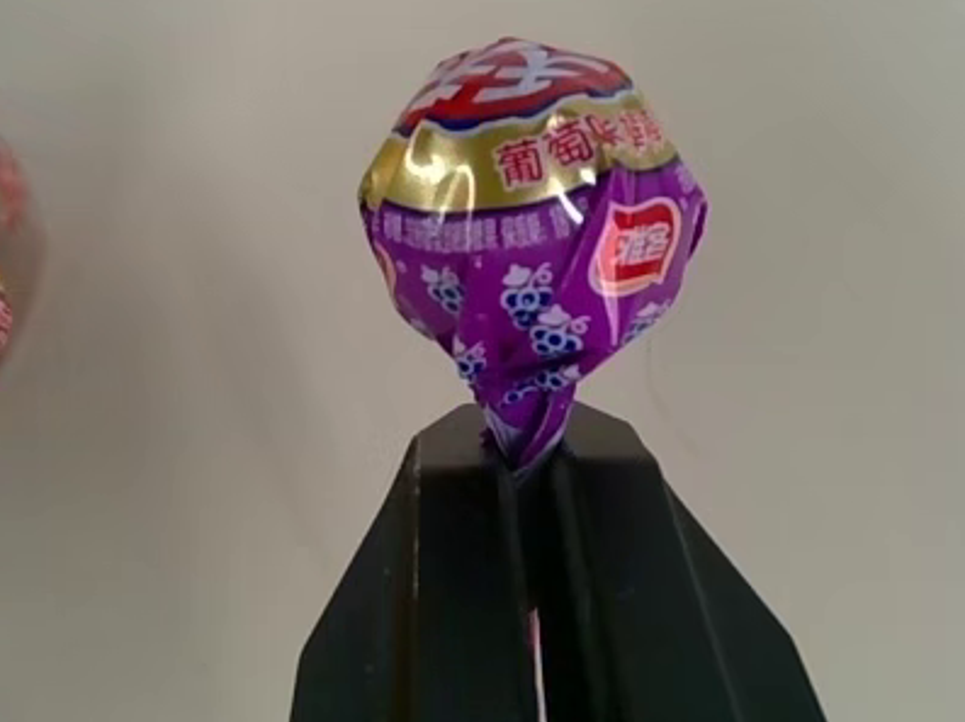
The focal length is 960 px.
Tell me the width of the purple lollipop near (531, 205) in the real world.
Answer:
2.7 cm
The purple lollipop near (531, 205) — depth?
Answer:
7.6 cm
